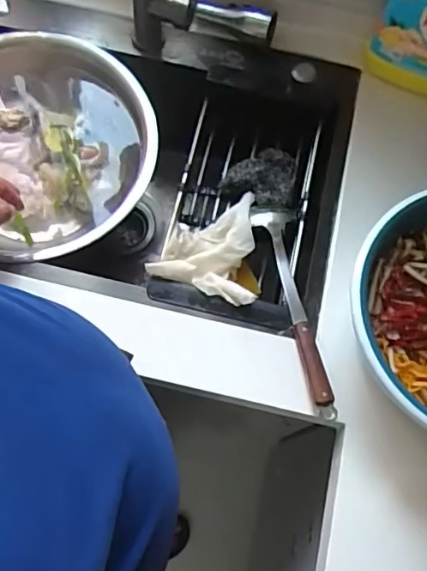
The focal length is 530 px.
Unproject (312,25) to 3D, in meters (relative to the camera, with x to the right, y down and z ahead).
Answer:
(0.153, -0.404, 0.886)

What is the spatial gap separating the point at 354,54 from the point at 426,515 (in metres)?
0.694

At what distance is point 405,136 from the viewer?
86.8 centimetres

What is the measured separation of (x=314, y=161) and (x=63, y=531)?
0.665m

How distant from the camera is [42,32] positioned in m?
0.835

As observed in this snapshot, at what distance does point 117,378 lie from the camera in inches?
15.66

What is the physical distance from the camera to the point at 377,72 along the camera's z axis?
85.5 cm

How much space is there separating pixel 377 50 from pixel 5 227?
0.611 meters

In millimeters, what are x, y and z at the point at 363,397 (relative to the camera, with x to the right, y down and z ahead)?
(225, 172, 793)

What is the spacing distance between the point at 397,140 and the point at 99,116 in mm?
477

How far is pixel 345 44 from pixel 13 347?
0.785 meters

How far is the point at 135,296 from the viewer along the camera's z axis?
2.251 feet

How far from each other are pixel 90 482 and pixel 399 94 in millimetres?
783

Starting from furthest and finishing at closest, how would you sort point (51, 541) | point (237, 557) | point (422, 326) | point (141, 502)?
1. point (237, 557)
2. point (422, 326)
3. point (141, 502)
4. point (51, 541)

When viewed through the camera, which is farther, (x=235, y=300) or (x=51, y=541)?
(x=235, y=300)

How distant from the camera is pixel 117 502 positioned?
0.976 feet

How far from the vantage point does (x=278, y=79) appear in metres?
0.852

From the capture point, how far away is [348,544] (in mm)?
780

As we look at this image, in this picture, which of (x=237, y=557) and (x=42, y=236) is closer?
(x=42, y=236)

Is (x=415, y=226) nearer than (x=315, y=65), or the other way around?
(x=415, y=226)

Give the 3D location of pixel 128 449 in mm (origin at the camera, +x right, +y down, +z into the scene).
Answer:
(-57, 110, 341)

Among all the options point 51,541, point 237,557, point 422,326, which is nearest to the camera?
point 51,541

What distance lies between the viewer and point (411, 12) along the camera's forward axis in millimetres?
746
